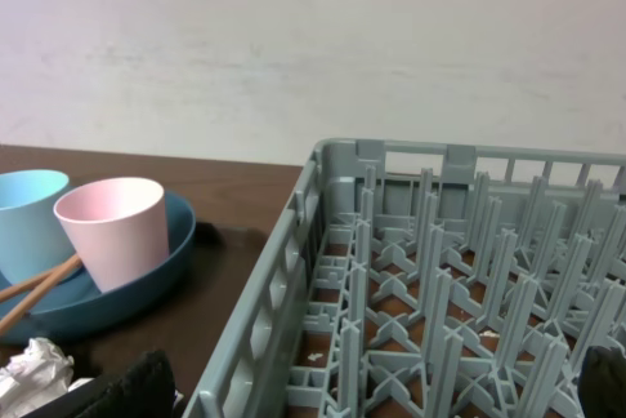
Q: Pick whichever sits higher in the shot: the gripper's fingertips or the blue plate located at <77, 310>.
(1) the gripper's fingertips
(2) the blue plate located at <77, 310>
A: 2
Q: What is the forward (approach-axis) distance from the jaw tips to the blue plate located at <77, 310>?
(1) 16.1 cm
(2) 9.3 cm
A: 1
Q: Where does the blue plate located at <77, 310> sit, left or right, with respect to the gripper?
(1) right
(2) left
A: 2
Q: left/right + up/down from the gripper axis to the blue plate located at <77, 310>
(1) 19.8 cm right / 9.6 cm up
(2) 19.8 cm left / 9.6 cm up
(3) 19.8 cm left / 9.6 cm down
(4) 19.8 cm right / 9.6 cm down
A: 3
